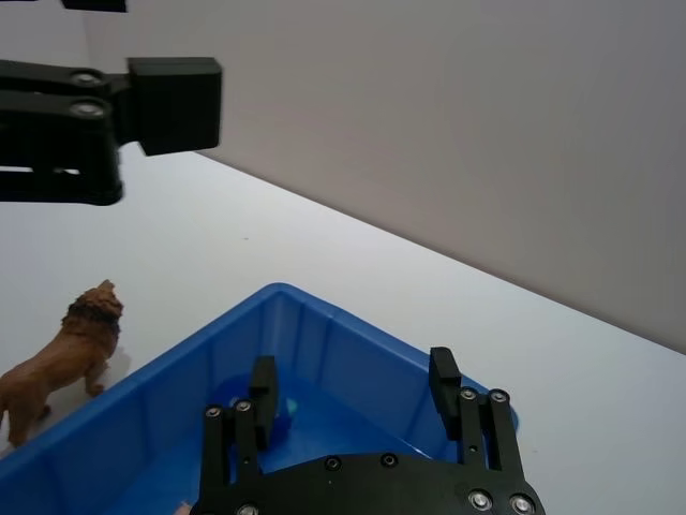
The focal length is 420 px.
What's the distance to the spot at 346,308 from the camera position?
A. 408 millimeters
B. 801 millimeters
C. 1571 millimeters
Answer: A.
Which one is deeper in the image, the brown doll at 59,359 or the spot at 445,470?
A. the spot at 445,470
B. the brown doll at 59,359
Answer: B.
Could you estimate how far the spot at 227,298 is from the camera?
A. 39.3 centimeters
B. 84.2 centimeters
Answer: A.
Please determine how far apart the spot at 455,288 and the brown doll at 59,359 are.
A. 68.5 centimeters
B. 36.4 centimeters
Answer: B.
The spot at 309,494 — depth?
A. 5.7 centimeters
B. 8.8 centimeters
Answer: B.
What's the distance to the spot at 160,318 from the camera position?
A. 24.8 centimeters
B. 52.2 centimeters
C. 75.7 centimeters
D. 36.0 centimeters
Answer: D.
